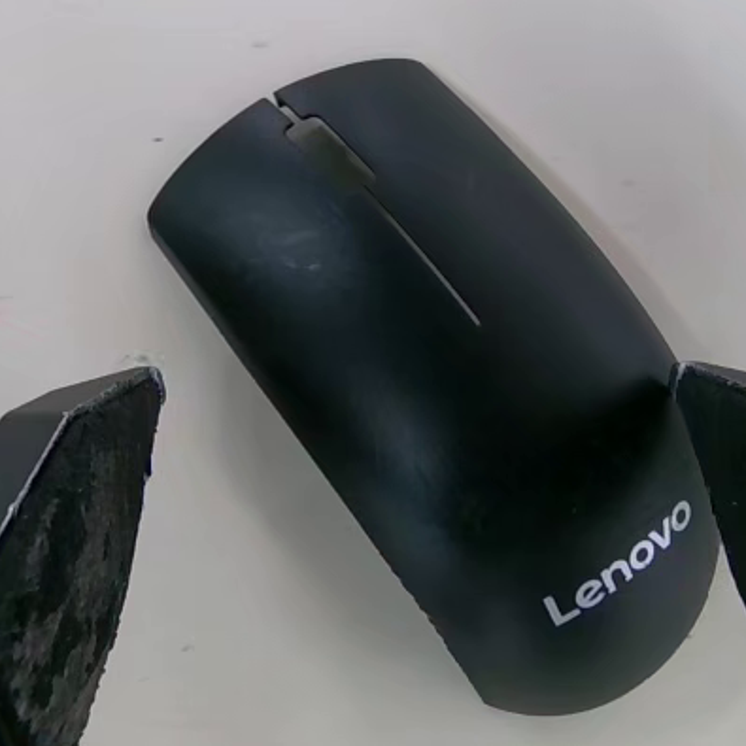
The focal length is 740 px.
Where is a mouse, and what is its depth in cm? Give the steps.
Location: (440, 331)
Edge pixels: (272, 96), (671, 656)
Size in the image = √((671 - 272)² + (656 - 96)²) = 688 px
True size ≈ 10.3 cm
Depth = focal length × true size / size in the image = 740 × 10.3 / 688 = 11.1 cm
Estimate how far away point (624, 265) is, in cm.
12.5
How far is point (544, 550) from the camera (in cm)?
9.5
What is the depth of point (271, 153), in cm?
11.5
